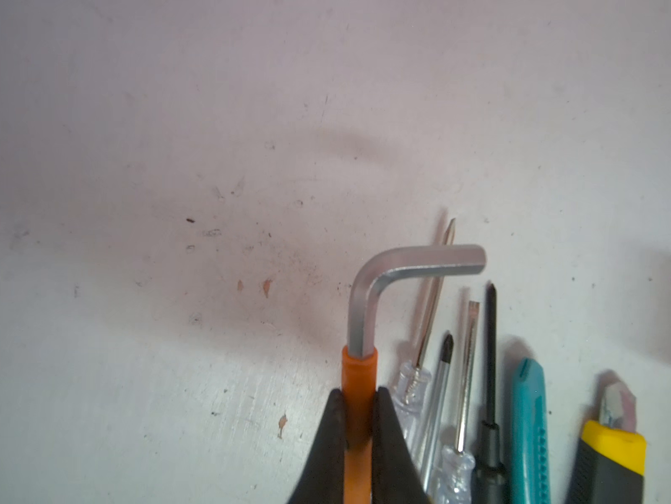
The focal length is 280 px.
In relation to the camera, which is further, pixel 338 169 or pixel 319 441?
pixel 338 169

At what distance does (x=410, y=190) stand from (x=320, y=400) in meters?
0.11

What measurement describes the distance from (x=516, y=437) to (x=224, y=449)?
0.14 meters

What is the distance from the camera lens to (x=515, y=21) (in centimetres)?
14.2

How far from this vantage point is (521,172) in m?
0.14

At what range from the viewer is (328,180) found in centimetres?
13.9

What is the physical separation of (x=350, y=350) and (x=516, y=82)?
6.13 inches

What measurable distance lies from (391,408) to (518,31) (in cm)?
18.3

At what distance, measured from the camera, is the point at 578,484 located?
145 millimetres

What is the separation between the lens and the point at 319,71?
0.453 feet

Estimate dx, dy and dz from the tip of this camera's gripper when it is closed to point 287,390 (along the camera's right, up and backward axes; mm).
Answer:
(-28, -14, -46)

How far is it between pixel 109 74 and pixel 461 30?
0.17 m

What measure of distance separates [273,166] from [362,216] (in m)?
0.05

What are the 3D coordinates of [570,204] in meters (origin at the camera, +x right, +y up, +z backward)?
(0.129, 0.024, -0.146)

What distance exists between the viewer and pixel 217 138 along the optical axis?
5.38 inches

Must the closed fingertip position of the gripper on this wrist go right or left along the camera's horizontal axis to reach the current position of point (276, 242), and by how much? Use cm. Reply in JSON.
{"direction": "left", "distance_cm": 3.3}

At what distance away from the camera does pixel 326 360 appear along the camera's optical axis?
0.14 meters

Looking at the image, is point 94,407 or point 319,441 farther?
point 94,407

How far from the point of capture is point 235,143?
137mm

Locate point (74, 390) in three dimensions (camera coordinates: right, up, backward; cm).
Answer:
(-11.8, -5.9, -13.7)

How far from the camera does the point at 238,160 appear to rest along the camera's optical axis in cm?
13.7

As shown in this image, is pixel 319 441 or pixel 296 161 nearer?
pixel 319 441

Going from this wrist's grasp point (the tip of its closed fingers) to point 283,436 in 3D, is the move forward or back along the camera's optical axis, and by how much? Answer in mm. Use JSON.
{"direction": "forward", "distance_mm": 47}

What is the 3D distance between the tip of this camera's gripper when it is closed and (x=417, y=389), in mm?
58

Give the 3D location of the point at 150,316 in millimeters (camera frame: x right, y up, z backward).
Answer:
(-86, -28, -137)
